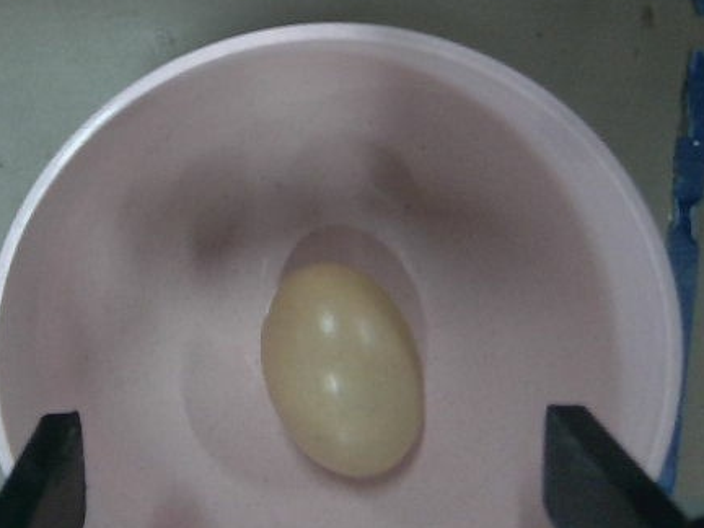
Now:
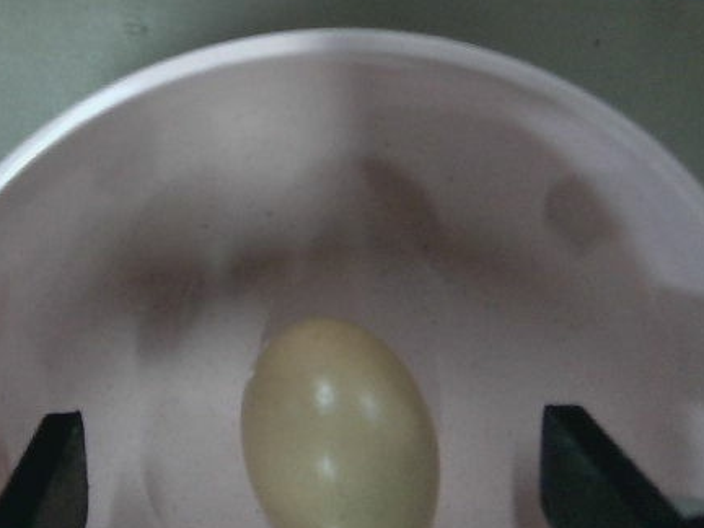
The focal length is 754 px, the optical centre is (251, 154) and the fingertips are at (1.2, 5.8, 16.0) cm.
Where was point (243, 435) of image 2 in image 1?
[264, 364]
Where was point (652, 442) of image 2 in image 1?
[591, 367]
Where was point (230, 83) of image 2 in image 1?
[242, 74]
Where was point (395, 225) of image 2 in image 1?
[380, 188]
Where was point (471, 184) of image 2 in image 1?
[438, 150]
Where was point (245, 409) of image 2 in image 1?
[264, 341]
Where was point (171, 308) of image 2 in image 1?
[202, 263]
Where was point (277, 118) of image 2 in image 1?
[281, 101]
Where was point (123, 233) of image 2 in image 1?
[161, 204]
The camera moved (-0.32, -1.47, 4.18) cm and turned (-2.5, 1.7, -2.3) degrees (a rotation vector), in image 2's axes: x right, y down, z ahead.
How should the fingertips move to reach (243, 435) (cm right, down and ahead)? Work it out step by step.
In image 1: (264, 364)
Lens distortion: small
Without the rotation = (264, 364) rotated by (2.5, -1.7, 2.3) degrees = (234, 329)
Parallax in y = 329 - 435 = -106 px
Pixels from centre = 329 - 154 = 175 px
Depth = (focal length * move down - pixels from centre * move ahead) / parallax = (754 * (-1.47) - 175 * 4.18) / (-106) = (-1108.38 - 731.5) / (-106) = -1839.88 / (-106) = 17.4 cm
Right of the camera = (x - centre x) * depth / focal length = (243 - 251) * 17.4 / 754 = -0.2 cm
Down from the camera = (y - centre y) * depth / focal length = (435 - 154) * 17.4 / 754 = 6.5 cm
From the fingertips = (right, down, depth) - fingertips = (-0.2, 6.5, 17.4) - (1.2, 5.8, 16.0) = (-1.4, 0.7, 1.4) cm
Is that point where the fingertips would close? maybe
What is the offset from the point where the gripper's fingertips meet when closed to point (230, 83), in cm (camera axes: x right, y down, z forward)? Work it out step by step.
In image 1: (242, 74)
Lens distortion: small
Without the rotation = (242, 74) rotated by (2.5, -1.7, 2.3) degrees = (223, 40)
Parallax in y = 40 - 83 = -43 px
Pixels from centre = 40 - 154 = -114 px
Depth = (focal length * move down - pixels from centre * move ahead) / parallax = (754 * (-1.47) - (-114) * 4.18) / (-43) = (-1108.38 - (-476.52)) / (-43) = -631.86 / (-43) = 14.7 cm
Right of the camera = (x - centre x) * depth / focal length = (230 - 251) * 14.7 / 754 = -0.4 cm
Down from the camera = (y - centre y) * depth / focal length = (83 - 154) * 14.7 / 754 = -1.4 cm
From the fingertips = (right, down, depth) - fingertips = (-0.4, -1.4, 14.7) - (1.2, 5.8, 16.0) = (-1.6, -7.2, -1.3) cm
Is that point where the fingertips would close? no
